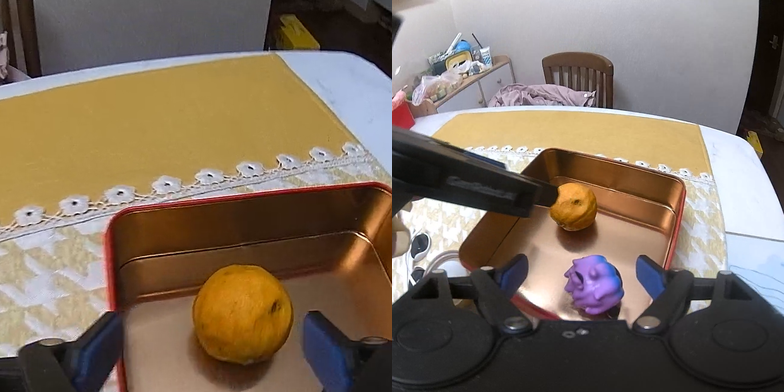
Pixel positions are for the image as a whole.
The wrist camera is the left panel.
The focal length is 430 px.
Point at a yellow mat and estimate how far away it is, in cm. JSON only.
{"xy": [46, 134], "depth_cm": 35.6}
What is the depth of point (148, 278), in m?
0.270
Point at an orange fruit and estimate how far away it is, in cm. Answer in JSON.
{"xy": [242, 315], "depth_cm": 20.7}
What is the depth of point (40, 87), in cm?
40.2
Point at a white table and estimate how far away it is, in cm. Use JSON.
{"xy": [389, 123], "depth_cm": 42.2}
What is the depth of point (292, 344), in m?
0.255
